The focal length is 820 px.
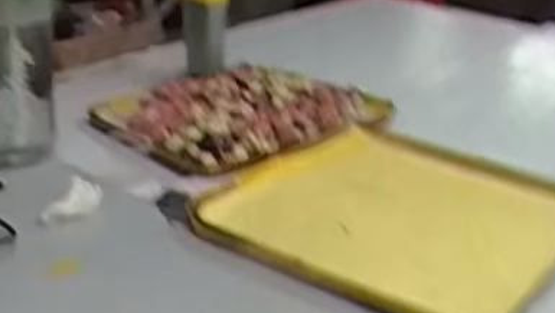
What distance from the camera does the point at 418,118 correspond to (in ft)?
3.67

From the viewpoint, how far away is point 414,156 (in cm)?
70.1

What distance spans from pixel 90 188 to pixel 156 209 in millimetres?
51

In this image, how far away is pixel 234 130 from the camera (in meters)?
0.72

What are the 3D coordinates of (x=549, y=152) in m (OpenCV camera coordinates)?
(0.374, -0.006, 1.120)

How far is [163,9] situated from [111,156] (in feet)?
0.84

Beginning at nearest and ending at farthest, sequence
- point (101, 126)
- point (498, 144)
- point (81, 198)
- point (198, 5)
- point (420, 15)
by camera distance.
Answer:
1. point (81, 198)
2. point (101, 126)
3. point (198, 5)
4. point (498, 144)
5. point (420, 15)

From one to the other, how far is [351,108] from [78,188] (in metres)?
0.30

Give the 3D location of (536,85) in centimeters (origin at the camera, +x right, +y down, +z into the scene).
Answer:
(37.2, -10.1, 117.2)

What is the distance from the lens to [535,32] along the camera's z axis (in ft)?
4.12

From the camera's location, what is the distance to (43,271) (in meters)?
0.53

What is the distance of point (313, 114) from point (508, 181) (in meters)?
0.21

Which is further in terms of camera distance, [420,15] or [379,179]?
[420,15]

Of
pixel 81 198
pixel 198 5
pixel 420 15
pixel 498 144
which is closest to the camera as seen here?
pixel 81 198

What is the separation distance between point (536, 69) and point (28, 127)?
2.532 ft

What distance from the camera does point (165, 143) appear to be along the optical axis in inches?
27.38

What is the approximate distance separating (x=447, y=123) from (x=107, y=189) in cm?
60.5

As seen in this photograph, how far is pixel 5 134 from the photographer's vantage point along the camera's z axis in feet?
2.35

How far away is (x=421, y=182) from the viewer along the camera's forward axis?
0.68 meters

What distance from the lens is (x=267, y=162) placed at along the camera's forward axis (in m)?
0.68

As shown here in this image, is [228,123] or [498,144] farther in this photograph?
[498,144]

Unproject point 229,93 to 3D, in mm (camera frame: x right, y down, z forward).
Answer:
(-46, -62, 802)

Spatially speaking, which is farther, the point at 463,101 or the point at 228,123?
the point at 463,101
